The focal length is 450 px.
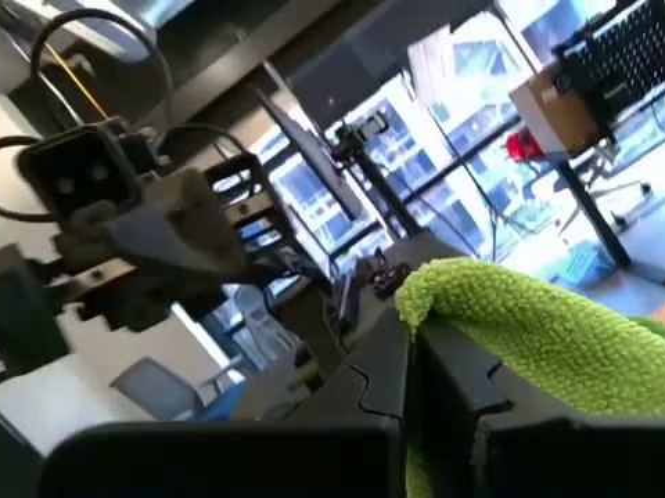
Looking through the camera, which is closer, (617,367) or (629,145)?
(617,367)

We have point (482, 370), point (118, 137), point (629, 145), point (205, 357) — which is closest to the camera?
point (482, 370)

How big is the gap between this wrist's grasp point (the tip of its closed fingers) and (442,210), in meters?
3.385

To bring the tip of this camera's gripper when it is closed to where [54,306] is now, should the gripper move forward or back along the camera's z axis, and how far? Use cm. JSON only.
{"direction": "forward", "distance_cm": 12.6}

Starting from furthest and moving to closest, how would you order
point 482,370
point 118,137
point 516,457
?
point 118,137 → point 482,370 → point 516,457

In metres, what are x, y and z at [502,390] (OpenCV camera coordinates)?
(0.025, 0.021, 0.064)

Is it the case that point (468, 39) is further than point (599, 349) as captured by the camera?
Yes

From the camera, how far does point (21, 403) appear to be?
8.452 ft

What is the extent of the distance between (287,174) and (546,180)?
6.162 feet

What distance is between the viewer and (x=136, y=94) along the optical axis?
3.220 m

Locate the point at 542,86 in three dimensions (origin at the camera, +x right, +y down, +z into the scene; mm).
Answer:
(949, -736, 1951)

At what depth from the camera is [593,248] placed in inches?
104.73

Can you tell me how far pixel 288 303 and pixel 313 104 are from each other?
292.6 centimetres

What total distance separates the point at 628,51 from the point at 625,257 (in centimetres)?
109.3

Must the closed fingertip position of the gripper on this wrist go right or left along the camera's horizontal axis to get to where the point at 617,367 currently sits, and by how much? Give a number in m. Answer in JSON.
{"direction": "right", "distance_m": 0.038}

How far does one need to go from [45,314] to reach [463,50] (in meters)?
3.425

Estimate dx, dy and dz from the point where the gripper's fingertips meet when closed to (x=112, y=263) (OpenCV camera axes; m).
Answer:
(-0.134, -0.011, 0.137)

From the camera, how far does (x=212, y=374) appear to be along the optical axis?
3.483m

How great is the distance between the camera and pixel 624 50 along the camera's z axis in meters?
1.777

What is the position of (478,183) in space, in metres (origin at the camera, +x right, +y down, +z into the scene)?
(1.096, -0.492, 3.284)

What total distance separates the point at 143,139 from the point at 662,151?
3599 millimetres

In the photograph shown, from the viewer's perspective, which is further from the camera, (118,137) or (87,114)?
(87,114)

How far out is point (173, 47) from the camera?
321.5 centimetres

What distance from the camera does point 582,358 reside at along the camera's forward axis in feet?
0.293

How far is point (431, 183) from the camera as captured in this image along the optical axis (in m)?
3.354

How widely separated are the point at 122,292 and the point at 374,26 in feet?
10.961

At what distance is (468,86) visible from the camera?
3.191m
